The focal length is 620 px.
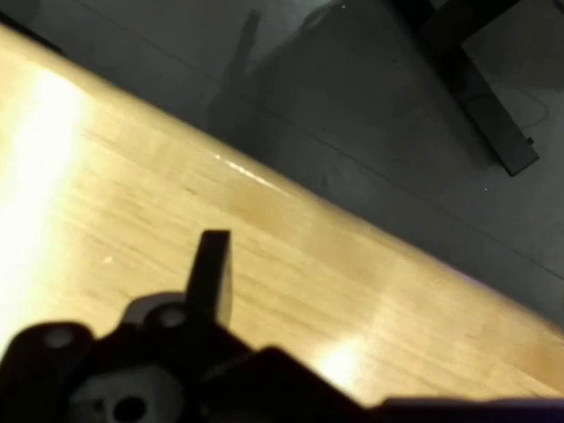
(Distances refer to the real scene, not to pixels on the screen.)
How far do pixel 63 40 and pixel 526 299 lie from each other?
1074 mm

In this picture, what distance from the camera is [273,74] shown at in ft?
4.096

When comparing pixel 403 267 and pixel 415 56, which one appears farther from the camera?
pixel 415 56

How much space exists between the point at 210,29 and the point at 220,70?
88mm

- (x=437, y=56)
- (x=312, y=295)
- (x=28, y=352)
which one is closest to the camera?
(x=28, y=352)

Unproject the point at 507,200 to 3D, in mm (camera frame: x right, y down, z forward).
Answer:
(459, -23, 1259)

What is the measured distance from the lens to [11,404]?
0.092m

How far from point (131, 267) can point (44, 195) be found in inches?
1.76

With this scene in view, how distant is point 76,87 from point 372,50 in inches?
42.48

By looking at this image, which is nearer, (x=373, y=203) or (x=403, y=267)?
(x=403, y=267)

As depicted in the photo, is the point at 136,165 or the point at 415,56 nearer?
the point at 136,165

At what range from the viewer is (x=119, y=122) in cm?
24.6

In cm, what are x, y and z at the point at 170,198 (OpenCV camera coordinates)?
(-4.4, -0.5, 24.6)

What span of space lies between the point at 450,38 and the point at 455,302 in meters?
0.910

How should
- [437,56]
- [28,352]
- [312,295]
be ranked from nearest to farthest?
[28,352], [312,295], [437,56]

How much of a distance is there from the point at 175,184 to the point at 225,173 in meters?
0.021

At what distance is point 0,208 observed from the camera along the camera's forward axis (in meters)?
0.246

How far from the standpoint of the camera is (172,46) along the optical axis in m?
1.243

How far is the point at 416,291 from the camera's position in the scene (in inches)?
9.69

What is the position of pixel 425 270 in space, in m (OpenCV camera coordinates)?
(0.057, 0.023, 0.247)

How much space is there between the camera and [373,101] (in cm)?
125.3

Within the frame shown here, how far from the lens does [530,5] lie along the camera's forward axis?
1.257 m

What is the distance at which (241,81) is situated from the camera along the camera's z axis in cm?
124.6
